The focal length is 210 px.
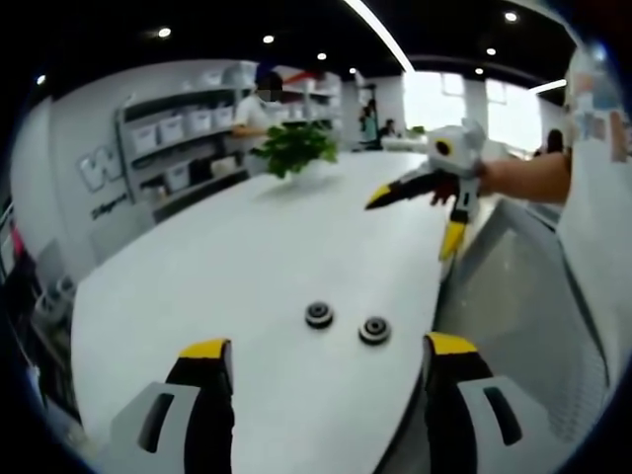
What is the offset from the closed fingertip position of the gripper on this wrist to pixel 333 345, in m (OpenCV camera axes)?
(0.011, 0.085, 0.155)

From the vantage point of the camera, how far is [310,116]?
3177 millimetres

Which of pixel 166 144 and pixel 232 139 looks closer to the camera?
pixel 166 144

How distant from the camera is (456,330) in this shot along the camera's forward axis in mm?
252

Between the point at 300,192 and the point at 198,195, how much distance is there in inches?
83.44

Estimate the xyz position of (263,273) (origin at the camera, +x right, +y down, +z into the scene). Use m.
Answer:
(-0.127, 0.064, 0.431)

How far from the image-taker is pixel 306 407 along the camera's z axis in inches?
7.61

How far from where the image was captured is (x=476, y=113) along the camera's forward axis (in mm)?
3160

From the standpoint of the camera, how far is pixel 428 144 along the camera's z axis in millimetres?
245

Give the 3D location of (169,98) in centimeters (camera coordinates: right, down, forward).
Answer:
(-157.2, -147.9, 132.1)

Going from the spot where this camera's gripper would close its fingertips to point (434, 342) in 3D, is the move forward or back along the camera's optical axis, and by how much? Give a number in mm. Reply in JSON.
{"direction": "back", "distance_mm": 26}

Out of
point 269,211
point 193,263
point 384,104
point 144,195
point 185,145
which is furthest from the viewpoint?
point 384,104

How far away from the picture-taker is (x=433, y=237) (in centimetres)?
46.8

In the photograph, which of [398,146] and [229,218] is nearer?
[229,218]

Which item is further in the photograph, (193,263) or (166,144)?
(166,144)

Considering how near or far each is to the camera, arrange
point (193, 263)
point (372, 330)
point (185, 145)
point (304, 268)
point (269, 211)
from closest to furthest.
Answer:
point (372, 330)
point (304, 268)
point (193, 263)
point (269, 211)
point (185, 145)

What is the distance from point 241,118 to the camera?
137.2 centimetres

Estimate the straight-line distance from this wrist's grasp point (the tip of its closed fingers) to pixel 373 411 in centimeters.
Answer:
16.0

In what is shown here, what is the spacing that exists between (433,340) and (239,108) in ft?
6.124

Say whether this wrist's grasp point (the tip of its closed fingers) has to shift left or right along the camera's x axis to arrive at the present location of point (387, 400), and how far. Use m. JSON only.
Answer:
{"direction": "right", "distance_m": 0.073}

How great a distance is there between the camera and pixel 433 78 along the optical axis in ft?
10.819

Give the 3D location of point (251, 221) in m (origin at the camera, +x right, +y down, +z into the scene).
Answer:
(-0.243, -0.071, 0.682)

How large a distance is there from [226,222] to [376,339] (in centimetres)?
65.8

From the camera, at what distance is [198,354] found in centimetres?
8.1

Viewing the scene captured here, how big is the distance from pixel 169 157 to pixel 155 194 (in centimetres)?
61.1

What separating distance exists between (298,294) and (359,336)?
5.47 inches

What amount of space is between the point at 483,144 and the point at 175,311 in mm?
604
